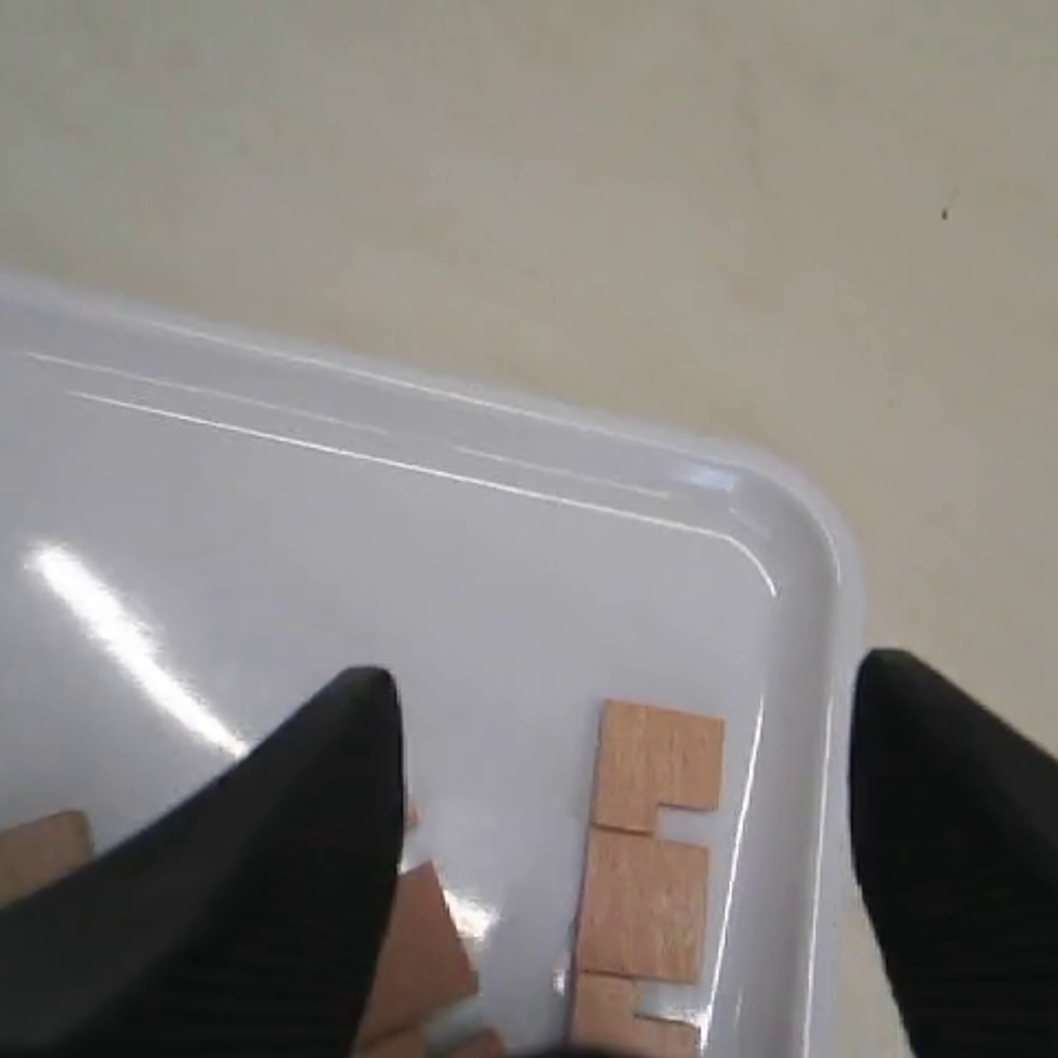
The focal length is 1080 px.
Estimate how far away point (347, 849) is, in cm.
9.1
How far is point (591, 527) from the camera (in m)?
0.243
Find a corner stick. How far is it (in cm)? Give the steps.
Position in the image: (644, 871)
Edges: (580, 900), (707, 917)
Apparent size = √((707 - 580)² + (917 - 900)²) = 128 px
Physical size ≈ 2.6 cm
Distance from the camera = focal length × physical size / apparent size = 1080 × 2.6 / 128 = 21.9 cm
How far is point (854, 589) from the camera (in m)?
0.246
